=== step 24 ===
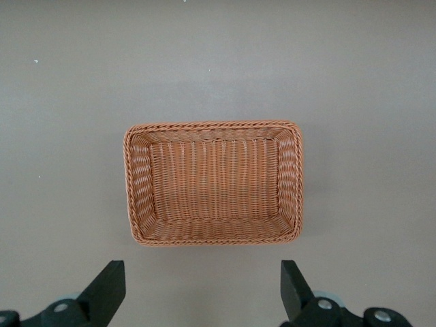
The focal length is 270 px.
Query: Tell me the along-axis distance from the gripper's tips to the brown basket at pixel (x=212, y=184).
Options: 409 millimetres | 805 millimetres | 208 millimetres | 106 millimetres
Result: 409 millimetres
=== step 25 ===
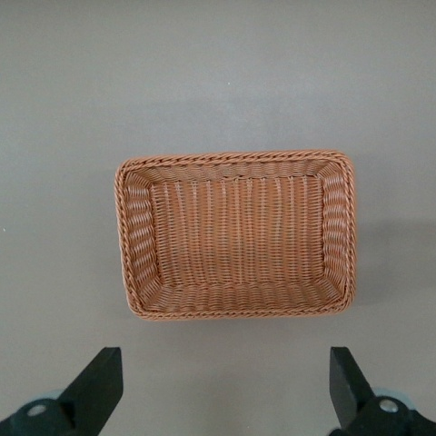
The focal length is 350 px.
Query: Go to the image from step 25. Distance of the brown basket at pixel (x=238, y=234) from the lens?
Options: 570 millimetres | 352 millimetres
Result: 570 millimetres
